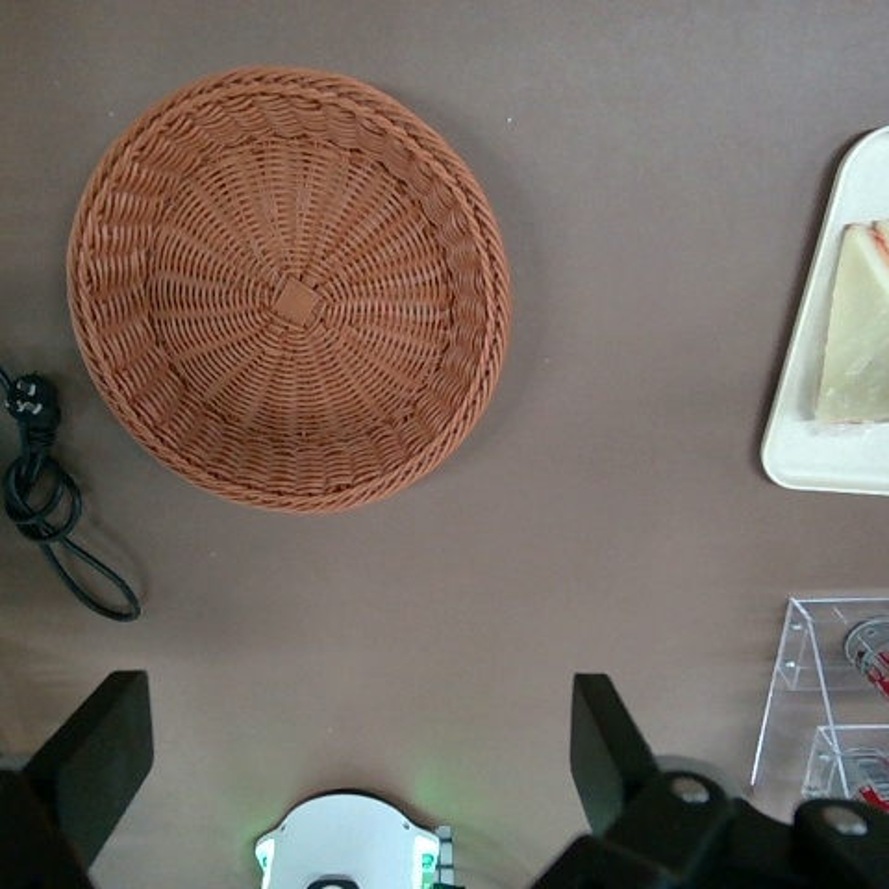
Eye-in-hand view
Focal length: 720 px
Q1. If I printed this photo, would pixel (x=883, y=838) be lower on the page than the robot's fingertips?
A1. yes

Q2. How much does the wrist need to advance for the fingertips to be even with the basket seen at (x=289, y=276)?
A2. 0.361 metres

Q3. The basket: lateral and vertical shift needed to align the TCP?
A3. 0.076 metres to the left and 0.118 metres up

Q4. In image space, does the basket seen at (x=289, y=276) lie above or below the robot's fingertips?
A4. above

